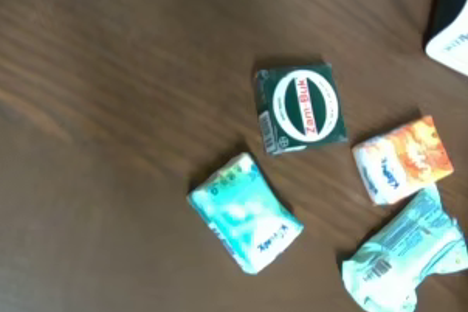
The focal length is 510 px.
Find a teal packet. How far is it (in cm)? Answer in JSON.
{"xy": [254, 225], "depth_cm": 36.0}
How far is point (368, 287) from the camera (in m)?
0.394
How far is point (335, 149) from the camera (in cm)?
42.4
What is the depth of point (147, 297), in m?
0.361
